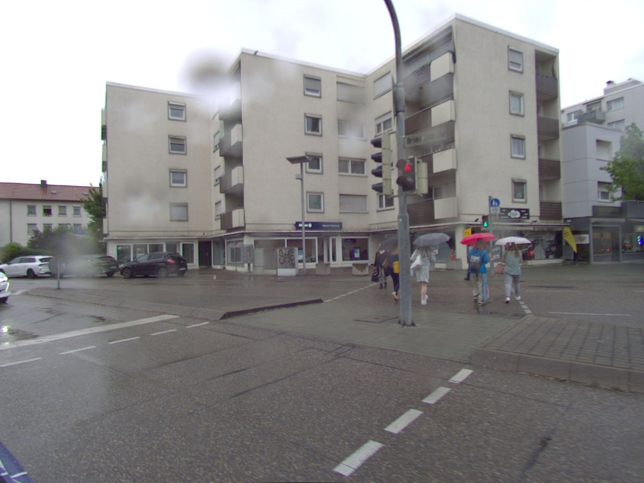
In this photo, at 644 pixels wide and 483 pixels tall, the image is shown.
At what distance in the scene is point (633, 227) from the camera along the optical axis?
2977cm

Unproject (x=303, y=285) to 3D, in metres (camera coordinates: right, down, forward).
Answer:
(-0.81, 1.80, 16.82)

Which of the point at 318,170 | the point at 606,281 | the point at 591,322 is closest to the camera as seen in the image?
the point at 591,322

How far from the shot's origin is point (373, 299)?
11.6 metres

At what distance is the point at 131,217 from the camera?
31.1 m

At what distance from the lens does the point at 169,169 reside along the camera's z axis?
32.7 metres

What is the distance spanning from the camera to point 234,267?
28.5 m

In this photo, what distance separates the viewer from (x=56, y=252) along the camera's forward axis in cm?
4256

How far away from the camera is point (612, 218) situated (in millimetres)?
28515

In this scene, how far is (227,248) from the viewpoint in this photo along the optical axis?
97.4 feet

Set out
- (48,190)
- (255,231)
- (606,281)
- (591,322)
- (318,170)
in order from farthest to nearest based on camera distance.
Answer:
(48,190)
(318,170)
(255,231)
(606,281)
(591,322)

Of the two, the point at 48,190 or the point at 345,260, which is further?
the point at 48,190

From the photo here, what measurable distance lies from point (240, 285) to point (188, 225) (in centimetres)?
1759

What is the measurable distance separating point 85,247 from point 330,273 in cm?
3366

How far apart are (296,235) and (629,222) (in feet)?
78.1

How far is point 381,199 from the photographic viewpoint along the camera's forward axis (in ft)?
100

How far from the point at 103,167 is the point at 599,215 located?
36377 millimetres

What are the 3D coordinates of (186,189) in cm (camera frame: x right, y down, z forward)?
(-1144, -425, 3324)

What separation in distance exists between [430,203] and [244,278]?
1211 centimetres

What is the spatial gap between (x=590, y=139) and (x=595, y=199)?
3.88 metres

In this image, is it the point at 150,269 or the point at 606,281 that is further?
the point at 150,269

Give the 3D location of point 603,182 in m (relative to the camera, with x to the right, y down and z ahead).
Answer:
(19.09, -3.93, 28.26)

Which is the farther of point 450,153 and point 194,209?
point 194,209
